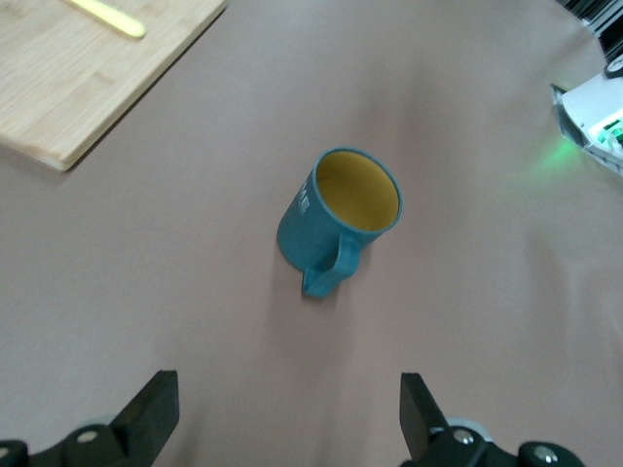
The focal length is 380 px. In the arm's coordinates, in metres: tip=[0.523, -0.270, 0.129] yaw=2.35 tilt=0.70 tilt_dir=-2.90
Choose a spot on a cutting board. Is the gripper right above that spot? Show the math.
Cutting board: at (88, 88)
Spot straight below the gripper: (228, 405)
Error right in the image ≈ -0.152 m
Error up in the image ≈ 0.259 m
Image right, in the arm's axes = (cos(yaw), sin(yaw)) = (cos(2.35), sin(2.35)) = (-0.703, 0.711)
Image up, in the arm's axes = (-sin(yaw), cos(yaw)) = (-0.711, -0.703)
Move = error right * image right + error up * image up = -0.152 * (-0.703, 0.711) + 0.259 * (-0.711, -0.703) = (-0.077, -0.290) m
Goal = tip + move = (0.523, -0.270) + (-0.077, -0.290) = (0.446, -0.560) m
Distance to move = sqrt((-0.077)^2 + (-0.290)^2) = 0.300 m
Lined up (within 0.02 m)? 0.300 >= 0.02, so no
